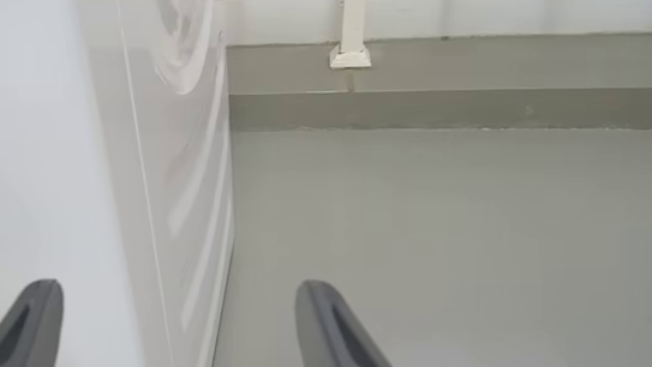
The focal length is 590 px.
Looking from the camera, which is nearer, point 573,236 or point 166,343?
point 166,343

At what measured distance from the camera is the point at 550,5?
1169mm

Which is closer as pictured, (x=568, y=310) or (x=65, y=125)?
(x=65, y=125)

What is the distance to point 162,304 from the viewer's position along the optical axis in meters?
0.35

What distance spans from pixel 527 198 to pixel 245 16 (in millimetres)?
563

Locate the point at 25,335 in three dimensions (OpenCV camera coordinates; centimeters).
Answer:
(-4.1, 2.1, 7.4)

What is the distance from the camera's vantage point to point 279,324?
655 mm

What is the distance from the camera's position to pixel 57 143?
24.1 cm

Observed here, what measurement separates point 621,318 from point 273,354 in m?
0.36

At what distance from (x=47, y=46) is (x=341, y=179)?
27.37 inches

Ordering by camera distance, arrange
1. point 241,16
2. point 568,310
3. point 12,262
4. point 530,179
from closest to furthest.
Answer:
point 12,262 → point 568,310 → point 530,179 → point 241,16

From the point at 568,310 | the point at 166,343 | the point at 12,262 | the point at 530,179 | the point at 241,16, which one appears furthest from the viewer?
the point at 241,16

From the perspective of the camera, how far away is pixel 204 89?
0.49 metres

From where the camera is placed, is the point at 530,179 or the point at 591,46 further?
the point at 591,46

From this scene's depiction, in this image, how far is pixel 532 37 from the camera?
1.18 m

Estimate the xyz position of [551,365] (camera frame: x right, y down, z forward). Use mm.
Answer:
(212, 178, 638)

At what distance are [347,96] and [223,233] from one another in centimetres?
45.3

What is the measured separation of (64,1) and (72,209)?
10.1cm

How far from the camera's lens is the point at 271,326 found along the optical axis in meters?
0.65

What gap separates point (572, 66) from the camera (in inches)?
42.47

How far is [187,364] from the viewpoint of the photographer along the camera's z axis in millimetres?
443

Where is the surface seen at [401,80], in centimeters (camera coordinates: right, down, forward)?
(11.6, -16.6, 103.0)

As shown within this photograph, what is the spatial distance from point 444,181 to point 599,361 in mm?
324
